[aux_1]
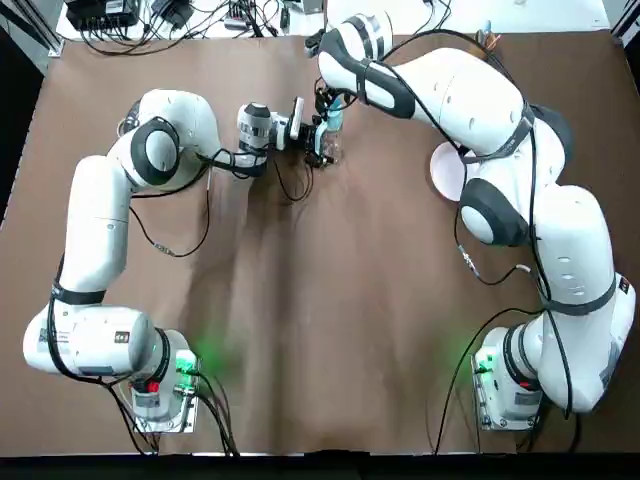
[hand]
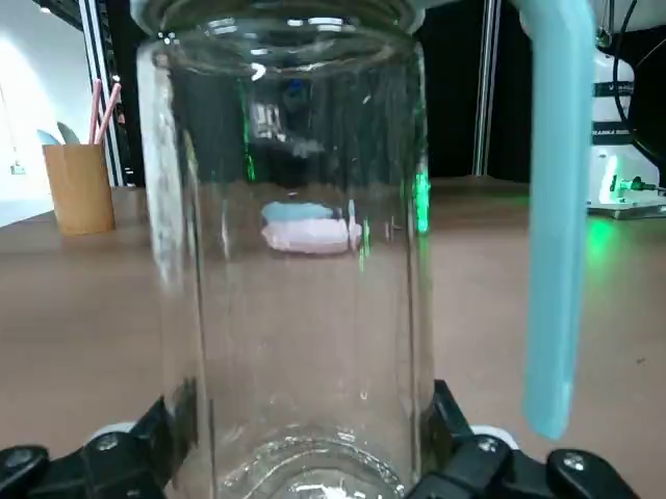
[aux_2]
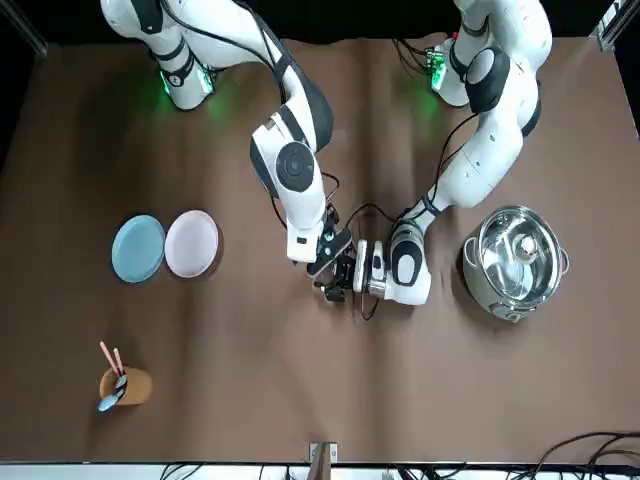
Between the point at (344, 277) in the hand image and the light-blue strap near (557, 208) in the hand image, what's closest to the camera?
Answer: The light-blue strap near (557, 208) in the hand image sits closer.
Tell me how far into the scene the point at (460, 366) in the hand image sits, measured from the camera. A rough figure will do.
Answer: 24 cm from the camera.
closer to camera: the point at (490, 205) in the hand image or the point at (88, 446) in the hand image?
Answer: The point at (88, 446) in the hand image is in front.
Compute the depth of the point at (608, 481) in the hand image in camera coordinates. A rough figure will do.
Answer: The depth is 8 cm.
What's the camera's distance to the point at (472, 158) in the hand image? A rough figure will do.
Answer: 133 cm or so.
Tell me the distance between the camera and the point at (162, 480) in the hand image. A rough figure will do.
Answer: About 11 cm from the camera.
